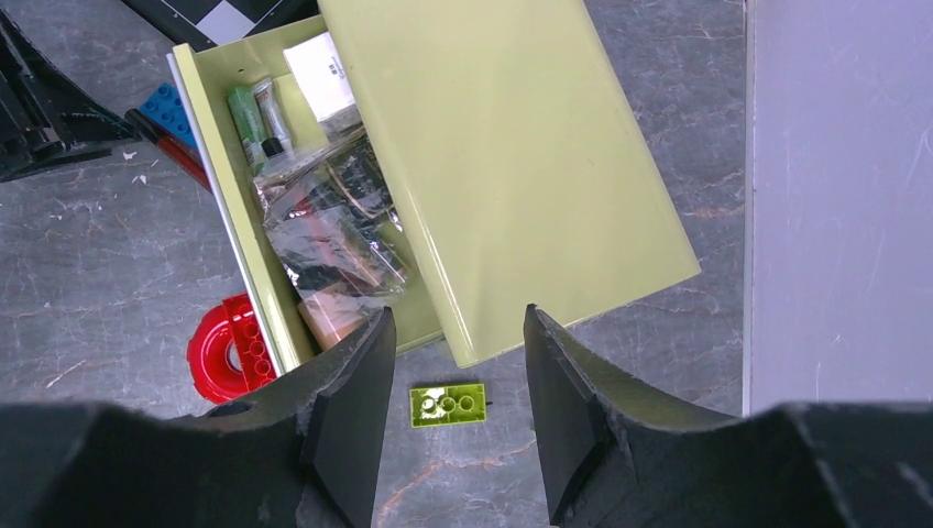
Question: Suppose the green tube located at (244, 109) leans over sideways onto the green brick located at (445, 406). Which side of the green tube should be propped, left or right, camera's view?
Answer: right

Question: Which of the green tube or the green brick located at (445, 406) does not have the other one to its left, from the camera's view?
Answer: the green tube

